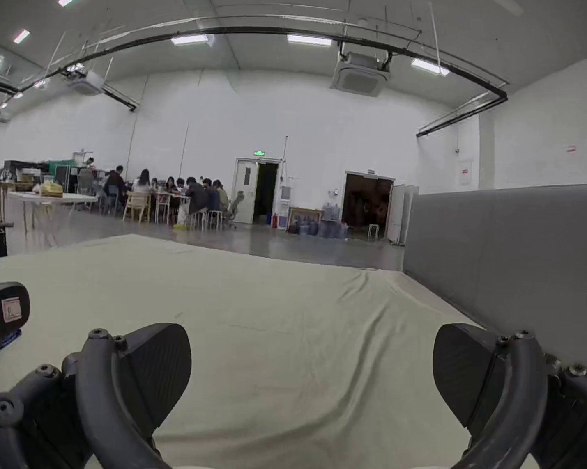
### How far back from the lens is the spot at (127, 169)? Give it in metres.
7.11 m

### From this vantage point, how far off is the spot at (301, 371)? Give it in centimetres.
47 cm

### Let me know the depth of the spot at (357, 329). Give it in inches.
27 in

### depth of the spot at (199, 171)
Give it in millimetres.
7126 mm

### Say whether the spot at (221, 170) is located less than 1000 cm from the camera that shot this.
Yes

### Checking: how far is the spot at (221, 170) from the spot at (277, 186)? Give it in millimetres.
1922 mm

